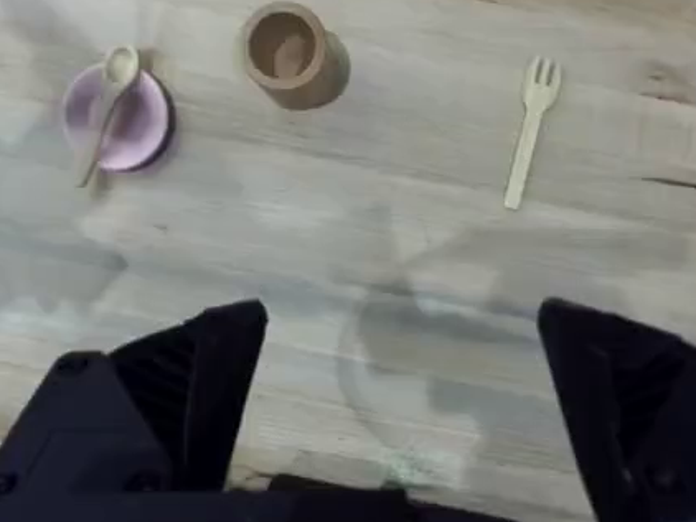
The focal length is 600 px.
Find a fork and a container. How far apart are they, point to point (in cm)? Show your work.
Fork: pixel (531, 106), depth ≈ 44.2 cm
Container: pixel (287, 55), depth ≈ 44.0 cm
Offset in the image plane ≈ 18.2 cm
Depth offset = 44.2 - 44.0 = 0.2 cm
Total distance = sqrt(offset in the image plane^2 + depth offset^2) = sqrt(18.2^2 + 0.2^2) = 18.2 cm
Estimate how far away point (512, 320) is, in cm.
45.6
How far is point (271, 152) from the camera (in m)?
0.454
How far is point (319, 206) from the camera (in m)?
0.455
